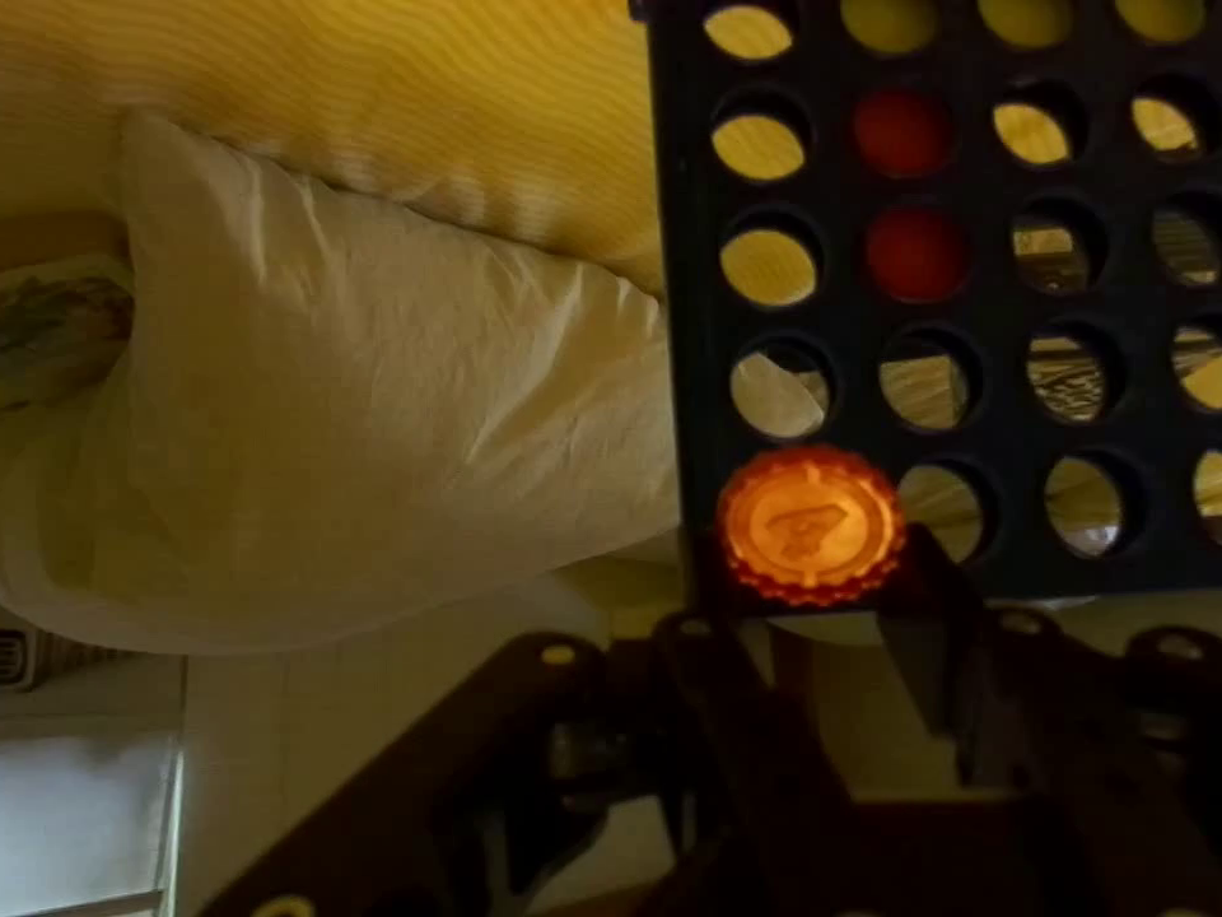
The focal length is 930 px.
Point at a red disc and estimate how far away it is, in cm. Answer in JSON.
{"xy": [810, 526], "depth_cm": 15.3}
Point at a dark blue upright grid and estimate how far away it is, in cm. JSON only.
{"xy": [980, 313], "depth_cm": 21.8}
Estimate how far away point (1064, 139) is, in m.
0.234
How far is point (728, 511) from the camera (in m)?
0.154
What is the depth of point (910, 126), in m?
0.230
